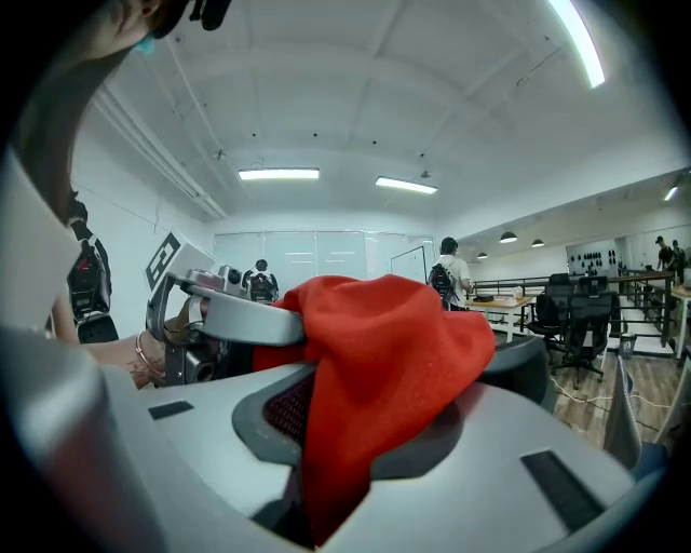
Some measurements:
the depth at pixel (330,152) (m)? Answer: The depth is 2.79 m.
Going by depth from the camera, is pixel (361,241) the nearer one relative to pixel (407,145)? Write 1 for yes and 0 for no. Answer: 0
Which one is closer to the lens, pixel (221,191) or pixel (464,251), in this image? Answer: pixel (221,191)
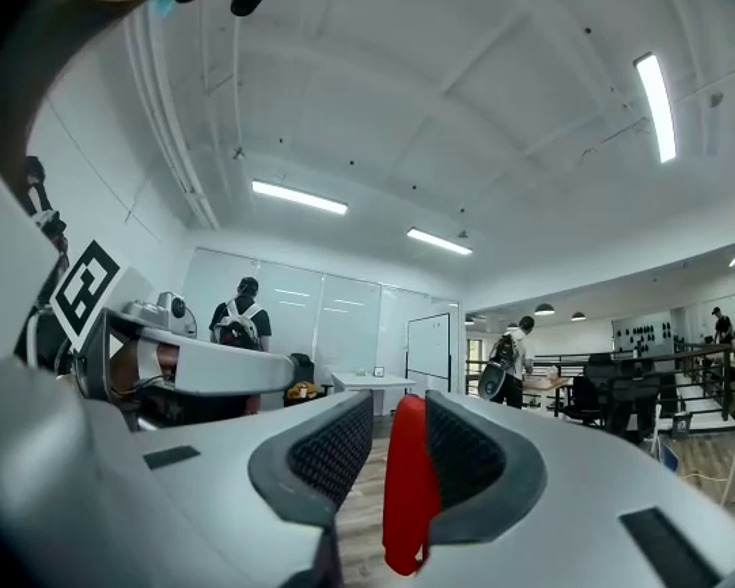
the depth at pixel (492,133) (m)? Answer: The depth is 2.00 m.
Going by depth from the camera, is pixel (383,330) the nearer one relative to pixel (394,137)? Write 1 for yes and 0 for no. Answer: 0
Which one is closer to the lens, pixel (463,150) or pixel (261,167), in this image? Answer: pixel (463,150)
